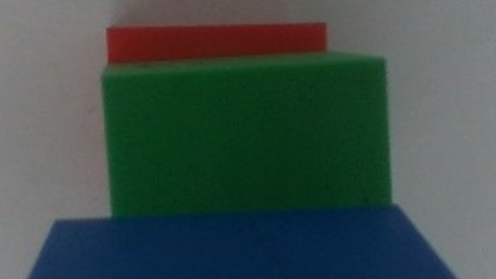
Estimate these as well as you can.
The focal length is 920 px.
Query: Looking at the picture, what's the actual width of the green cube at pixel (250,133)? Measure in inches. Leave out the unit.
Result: 1.0
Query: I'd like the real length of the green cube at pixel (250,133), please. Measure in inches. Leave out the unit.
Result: 2.0
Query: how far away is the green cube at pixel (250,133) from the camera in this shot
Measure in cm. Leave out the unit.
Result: 16.0
